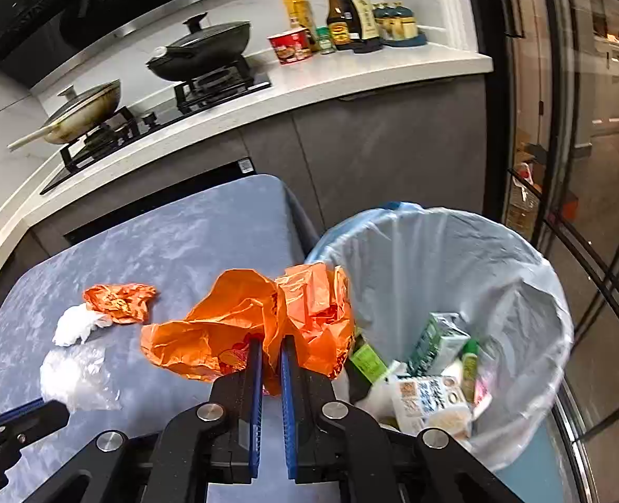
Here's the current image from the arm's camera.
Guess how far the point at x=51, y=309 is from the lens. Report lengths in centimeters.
38.9
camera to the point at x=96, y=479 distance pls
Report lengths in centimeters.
4.4
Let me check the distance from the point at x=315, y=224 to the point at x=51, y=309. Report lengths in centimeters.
65.3
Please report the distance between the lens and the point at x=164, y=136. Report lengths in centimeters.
64.0
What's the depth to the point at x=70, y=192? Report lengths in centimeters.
64.8
